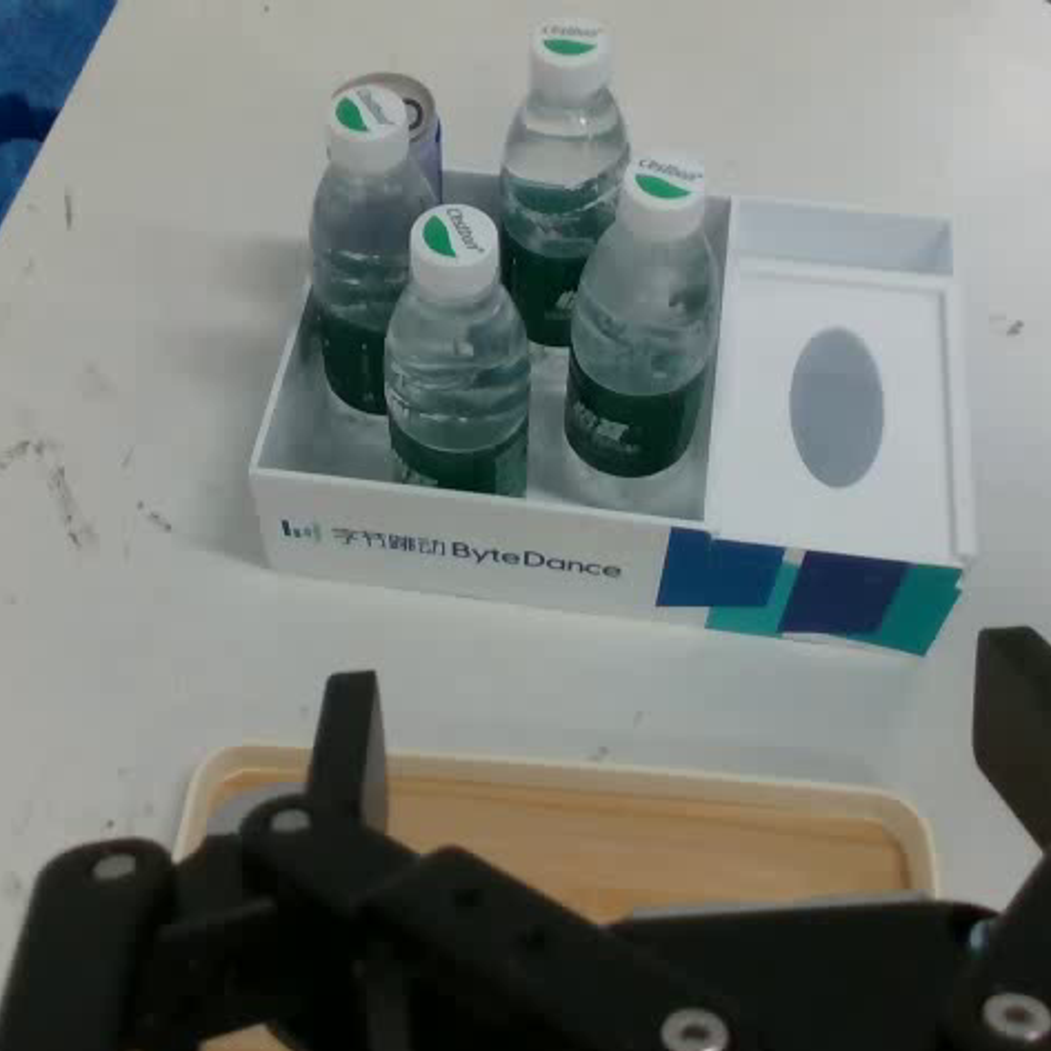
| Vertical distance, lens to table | 53.0 cm |
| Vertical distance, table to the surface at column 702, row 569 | 4.9 cm |
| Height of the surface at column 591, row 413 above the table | 7.6 cm |
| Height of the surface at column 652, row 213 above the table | 18.6 cm |
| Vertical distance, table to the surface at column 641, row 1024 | 43.2 cm |
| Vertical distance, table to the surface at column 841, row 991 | 41.9 cm |
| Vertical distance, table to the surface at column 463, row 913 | 41.9 cm |
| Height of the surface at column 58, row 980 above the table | 41.7 cm |
